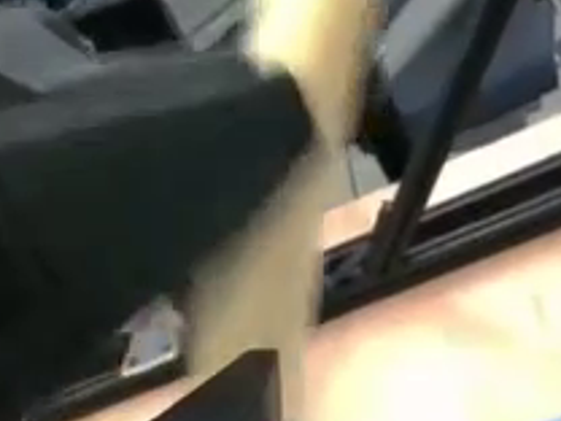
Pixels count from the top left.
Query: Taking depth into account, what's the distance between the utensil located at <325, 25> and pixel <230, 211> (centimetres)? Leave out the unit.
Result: 2.7
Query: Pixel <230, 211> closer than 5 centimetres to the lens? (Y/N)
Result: N
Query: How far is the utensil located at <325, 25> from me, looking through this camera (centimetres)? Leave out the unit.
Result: 11.4
